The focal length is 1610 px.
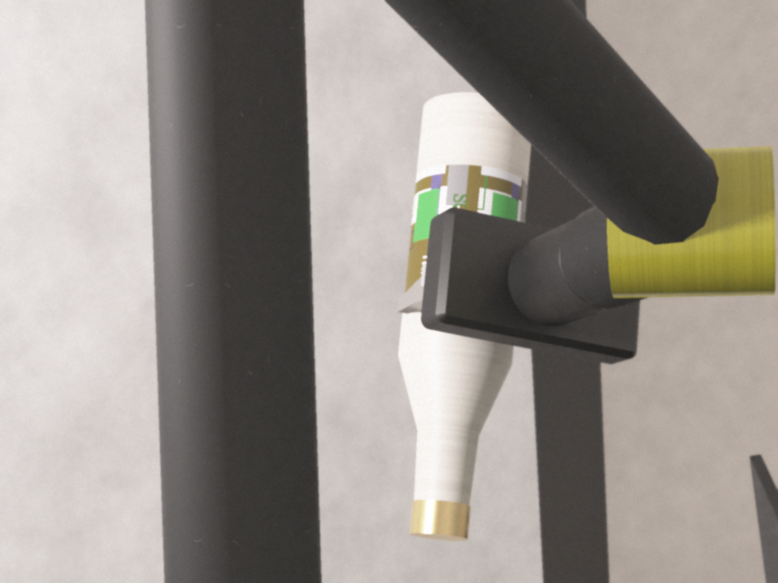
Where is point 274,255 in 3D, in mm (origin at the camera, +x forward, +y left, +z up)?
(446, 32, 10)

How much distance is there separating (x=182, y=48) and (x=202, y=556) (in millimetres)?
140

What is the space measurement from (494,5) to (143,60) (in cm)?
79.4

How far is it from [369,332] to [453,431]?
2.078 feet

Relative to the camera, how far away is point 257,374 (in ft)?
1.456

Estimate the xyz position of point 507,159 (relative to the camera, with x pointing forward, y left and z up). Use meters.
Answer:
(0.847, -0.062, 0.070)

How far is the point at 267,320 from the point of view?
1.460 ft

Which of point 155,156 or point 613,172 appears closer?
point 155,156

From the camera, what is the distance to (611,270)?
0.633 m

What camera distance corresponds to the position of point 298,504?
45.2 cm

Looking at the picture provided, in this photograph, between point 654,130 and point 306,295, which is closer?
point 306,295

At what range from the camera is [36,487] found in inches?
50.37

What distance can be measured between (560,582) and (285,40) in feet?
9.135

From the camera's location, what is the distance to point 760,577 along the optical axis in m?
3.229

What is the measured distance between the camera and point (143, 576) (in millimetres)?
1350

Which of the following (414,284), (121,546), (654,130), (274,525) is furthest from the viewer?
(121,546)

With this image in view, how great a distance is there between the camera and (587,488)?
3.140 m
